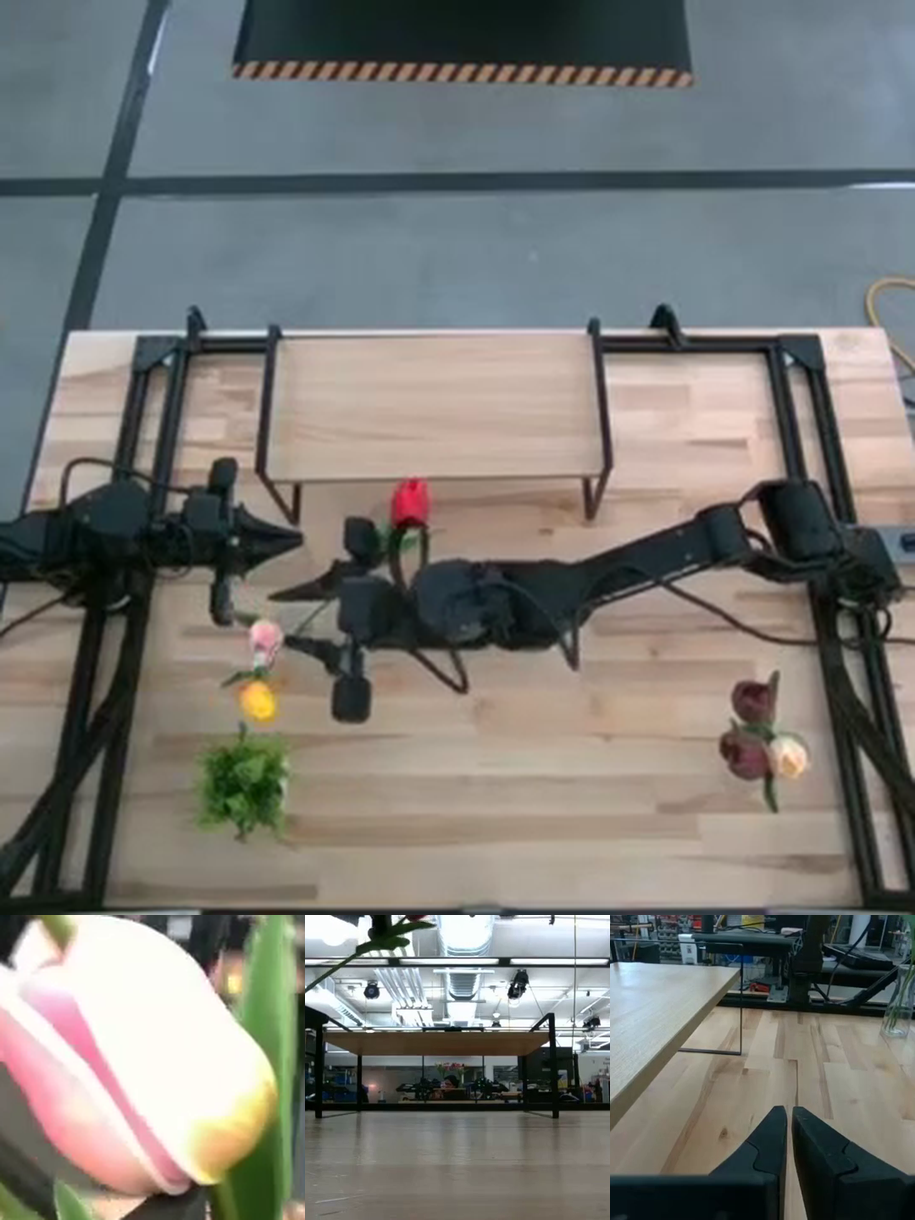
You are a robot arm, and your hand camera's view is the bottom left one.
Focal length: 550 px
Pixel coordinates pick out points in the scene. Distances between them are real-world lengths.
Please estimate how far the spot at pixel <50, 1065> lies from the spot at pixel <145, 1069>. around 1.5 centimetres
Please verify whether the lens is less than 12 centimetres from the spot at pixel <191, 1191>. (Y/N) Y
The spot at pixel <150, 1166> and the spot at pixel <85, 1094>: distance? around 1.5 centimetres
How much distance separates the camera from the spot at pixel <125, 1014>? around 9.1 centimetres
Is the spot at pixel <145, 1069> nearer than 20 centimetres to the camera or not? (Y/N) Y
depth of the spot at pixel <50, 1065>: around 9.0 centimetres
